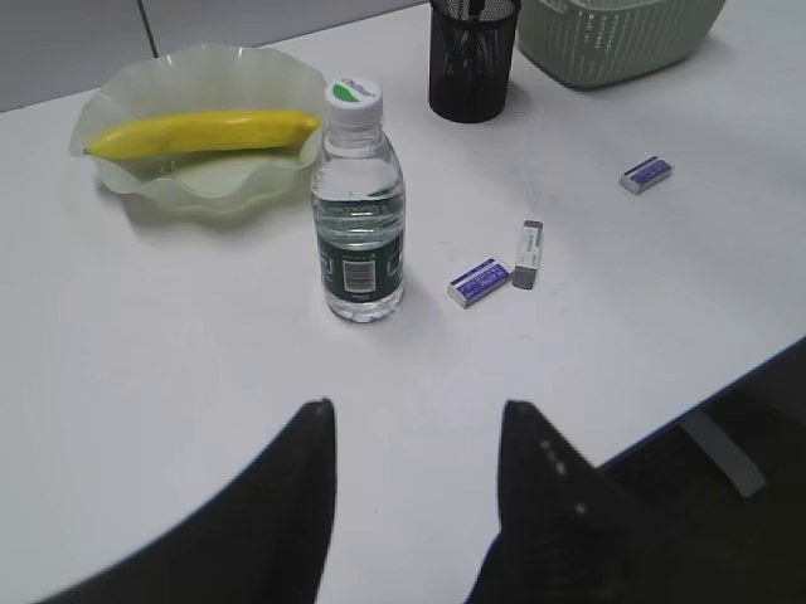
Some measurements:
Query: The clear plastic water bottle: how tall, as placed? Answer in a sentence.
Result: It stands 17.1 centimeters high.
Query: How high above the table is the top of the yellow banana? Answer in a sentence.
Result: It reaches 4.7 centimeters.
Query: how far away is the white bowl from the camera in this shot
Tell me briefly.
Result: 58.0 centimeters, roughly.
